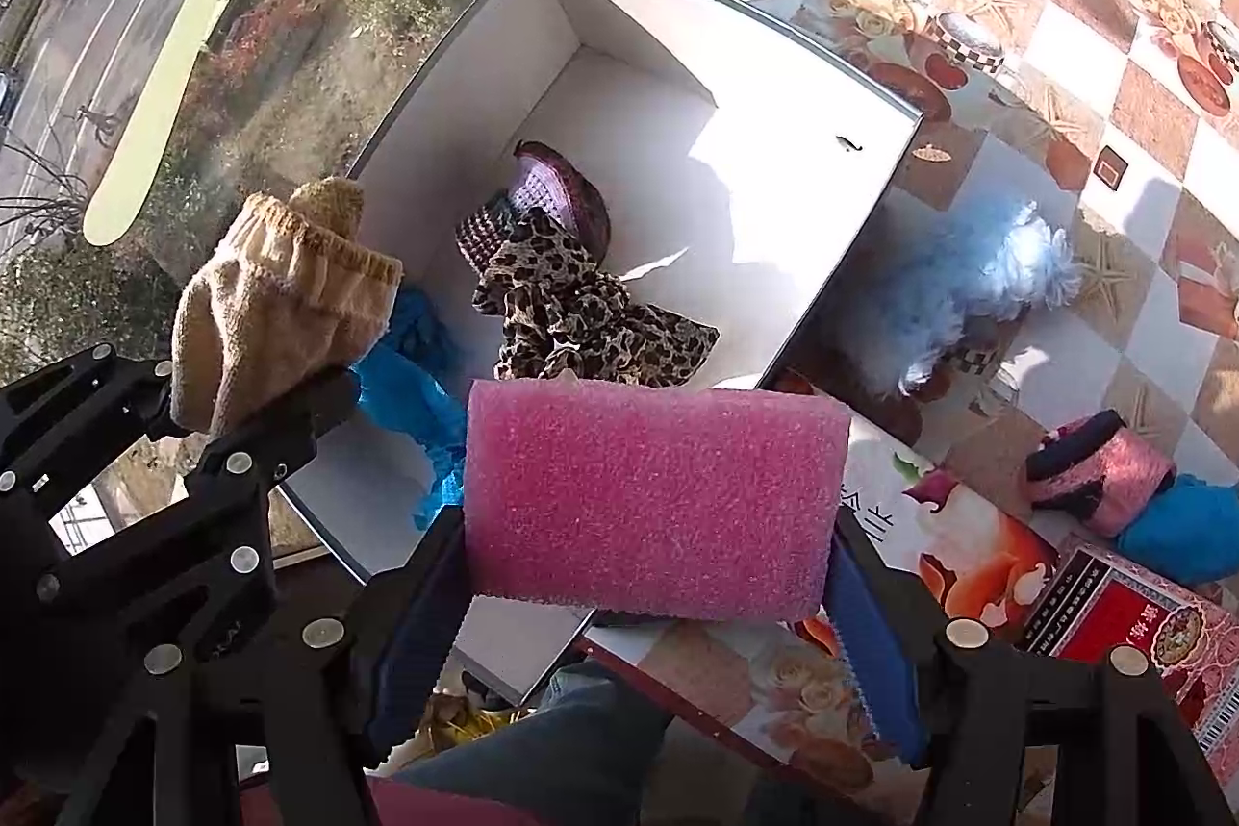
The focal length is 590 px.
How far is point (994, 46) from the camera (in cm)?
27.4
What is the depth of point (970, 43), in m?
0.278
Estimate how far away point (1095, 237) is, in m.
0.258
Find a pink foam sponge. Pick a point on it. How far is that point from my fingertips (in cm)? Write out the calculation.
Where the fingertips would meet: pixel (652, 524), depth ≈ 12.9 cm
Pink foam sponge: pixel (650, 501), depth ≈ 10.1 cm
Ahead = object depth - fingertip depth = 10.1 - 12.9 = -2.8 cm
Right of the fingertips ≈ 0.0 cm
Down from the fingertips ≈ -1.2 cm
Straight-line distance = √(ahead² + right² + down²) = √((-2.8)² + 0.0² + (-1.2)²) = 3.0 cm
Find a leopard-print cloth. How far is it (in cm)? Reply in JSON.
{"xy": [583, 308], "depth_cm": 25.8}
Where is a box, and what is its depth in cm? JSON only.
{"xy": [737, 21], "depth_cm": 22.0}
